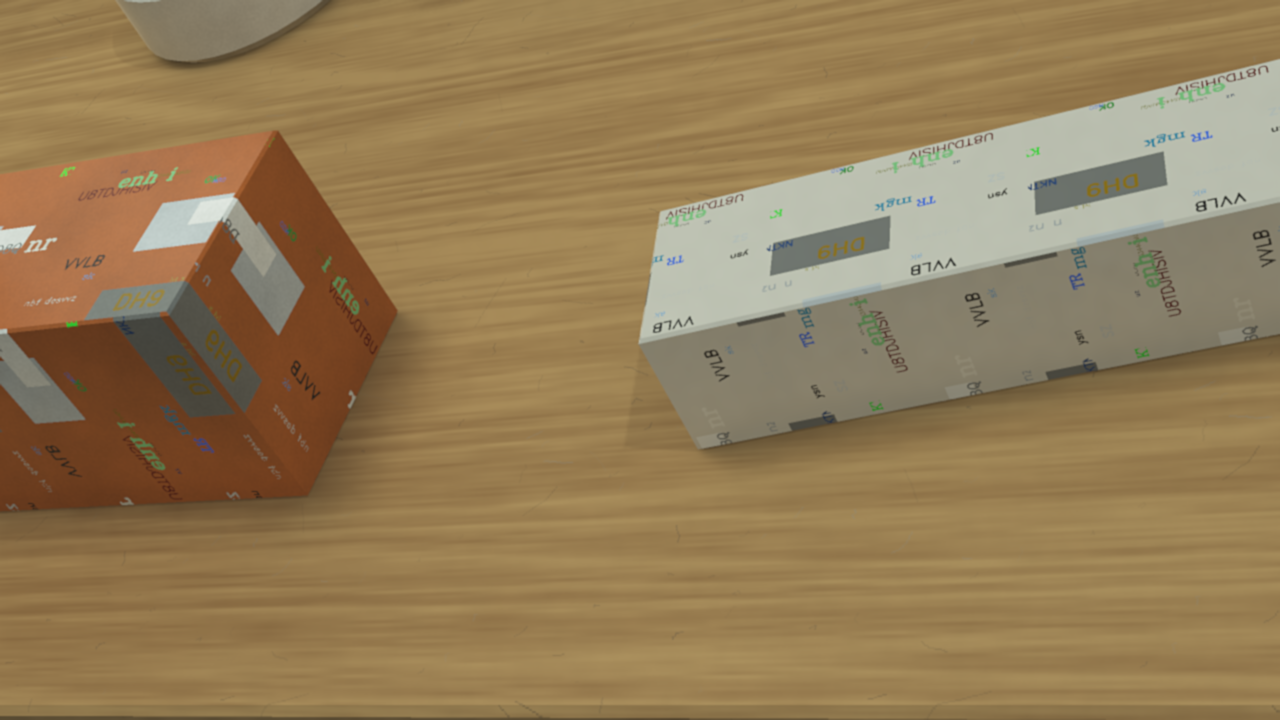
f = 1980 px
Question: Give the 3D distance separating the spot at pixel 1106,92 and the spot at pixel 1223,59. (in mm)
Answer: 30 mm

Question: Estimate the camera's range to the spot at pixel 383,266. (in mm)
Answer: 582 mm

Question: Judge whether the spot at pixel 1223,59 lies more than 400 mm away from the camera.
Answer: Yep

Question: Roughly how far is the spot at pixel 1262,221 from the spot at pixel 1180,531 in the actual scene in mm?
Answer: 66 mm

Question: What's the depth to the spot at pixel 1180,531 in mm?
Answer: 400 mm

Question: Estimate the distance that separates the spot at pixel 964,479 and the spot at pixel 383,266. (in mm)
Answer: 216 mm

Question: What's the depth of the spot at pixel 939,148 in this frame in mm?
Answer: 454 mm

